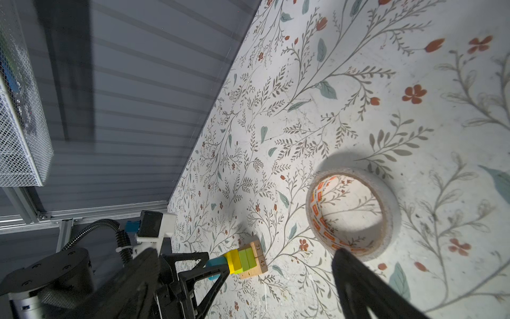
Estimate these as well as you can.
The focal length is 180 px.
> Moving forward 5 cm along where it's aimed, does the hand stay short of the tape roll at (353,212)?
yes
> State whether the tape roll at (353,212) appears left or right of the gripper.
right
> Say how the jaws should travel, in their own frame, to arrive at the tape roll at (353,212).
right 12.6 cm, down 5.9 cm, forward 9.4 cm
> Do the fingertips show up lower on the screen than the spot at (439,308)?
no
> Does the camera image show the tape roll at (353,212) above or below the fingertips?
above
